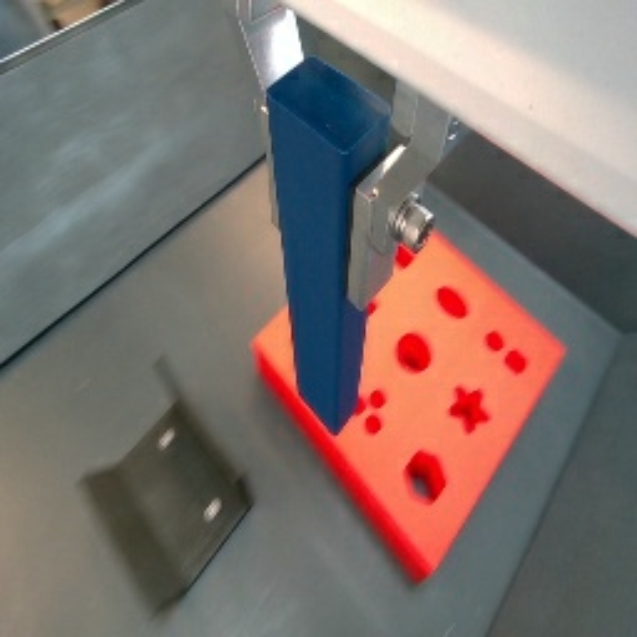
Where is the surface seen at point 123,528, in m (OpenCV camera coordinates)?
(-0.168, 0.141, 0.344)

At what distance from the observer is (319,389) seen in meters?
0.20

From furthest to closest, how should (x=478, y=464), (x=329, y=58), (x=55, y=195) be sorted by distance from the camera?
1. (x=329, y=58)
2. (x=55, y=195)
3. (x=478, y=464)

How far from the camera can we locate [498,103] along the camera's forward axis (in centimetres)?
6.7

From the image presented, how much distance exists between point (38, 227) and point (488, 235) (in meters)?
0.57

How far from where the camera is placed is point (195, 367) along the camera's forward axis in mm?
445

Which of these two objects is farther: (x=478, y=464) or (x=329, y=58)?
(x=329, y=58)

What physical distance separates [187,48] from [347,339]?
502mm

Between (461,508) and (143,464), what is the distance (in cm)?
30.5

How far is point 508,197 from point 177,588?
505 millimetres

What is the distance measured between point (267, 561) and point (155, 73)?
0.47m

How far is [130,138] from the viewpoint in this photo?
19.69 inches

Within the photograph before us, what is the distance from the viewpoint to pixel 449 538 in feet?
1.06

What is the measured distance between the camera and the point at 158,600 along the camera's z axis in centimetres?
31.8

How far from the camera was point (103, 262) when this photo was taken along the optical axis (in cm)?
48.6

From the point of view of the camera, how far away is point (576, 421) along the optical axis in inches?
16.48

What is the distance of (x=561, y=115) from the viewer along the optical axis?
0.06 metres

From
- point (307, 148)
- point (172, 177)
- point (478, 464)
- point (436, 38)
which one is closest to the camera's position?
point (436, 38)

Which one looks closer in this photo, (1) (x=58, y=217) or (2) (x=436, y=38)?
(2) (x=436, y=38)

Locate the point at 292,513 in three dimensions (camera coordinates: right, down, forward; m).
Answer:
(-0.019, 0.143, 0.378)

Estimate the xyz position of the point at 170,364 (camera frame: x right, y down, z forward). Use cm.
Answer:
(-16.2, 4.0, 44.7)

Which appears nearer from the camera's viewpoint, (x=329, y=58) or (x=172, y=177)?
(x=172, y=177)

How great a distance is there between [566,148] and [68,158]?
1.771ft
